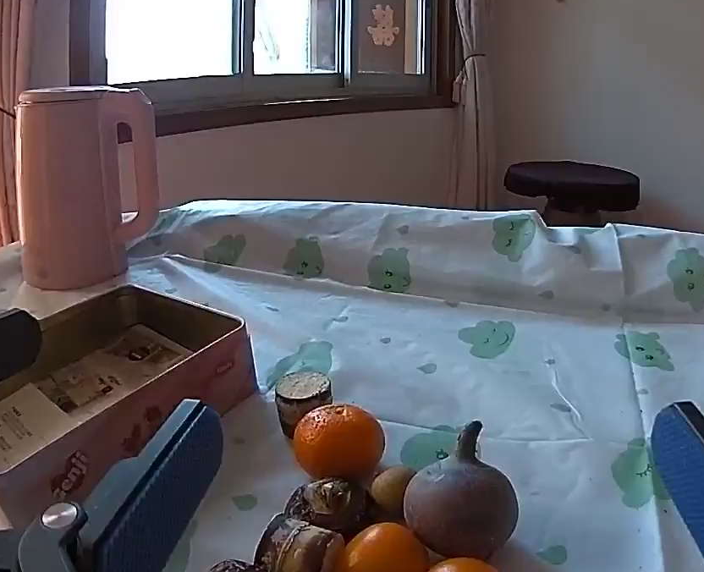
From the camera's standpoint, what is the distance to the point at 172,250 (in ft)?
1.932

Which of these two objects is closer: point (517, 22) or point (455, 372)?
point (455, 372)

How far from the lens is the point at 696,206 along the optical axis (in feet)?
6.744

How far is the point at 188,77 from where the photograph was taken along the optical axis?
4.637 ft

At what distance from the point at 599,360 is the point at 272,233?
358 millimetres

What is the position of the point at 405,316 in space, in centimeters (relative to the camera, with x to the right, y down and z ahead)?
(4.6, 2.6, 44.8)

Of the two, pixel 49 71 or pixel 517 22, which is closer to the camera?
pixel 49 71

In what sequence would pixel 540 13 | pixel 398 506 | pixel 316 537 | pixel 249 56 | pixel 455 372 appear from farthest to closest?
pixel 540 13, pixel 249 56, pixel 455 372, pixel 398 506, pixel 316 537

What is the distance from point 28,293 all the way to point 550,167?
2157 millimetres

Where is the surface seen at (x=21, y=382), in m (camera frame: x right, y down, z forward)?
(-0.256, 0.075, 0.335)

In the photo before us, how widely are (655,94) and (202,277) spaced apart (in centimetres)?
234.4

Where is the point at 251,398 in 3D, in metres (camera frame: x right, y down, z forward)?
(-0.068, 0.075, 0.340)

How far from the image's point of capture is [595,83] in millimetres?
2194

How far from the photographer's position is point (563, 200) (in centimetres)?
198.4

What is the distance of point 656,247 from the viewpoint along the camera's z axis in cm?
43.2

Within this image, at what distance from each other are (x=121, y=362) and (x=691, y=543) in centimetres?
39.5

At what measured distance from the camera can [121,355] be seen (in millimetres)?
388

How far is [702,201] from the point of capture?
2028 mm

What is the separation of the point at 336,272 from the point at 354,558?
0.358 meters

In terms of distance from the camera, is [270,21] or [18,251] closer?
[18,251]

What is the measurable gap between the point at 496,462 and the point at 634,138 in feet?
7.912

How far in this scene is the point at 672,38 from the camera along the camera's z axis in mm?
1877

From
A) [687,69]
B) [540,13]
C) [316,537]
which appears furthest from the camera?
[540,13]
